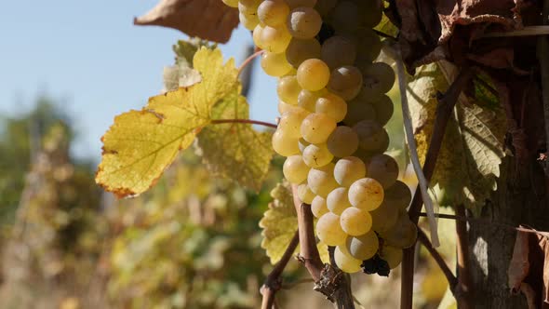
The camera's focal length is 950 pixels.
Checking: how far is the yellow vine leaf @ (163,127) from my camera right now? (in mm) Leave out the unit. 425
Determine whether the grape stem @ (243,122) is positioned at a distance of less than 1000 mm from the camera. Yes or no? yes
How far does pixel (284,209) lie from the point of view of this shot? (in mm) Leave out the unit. 471
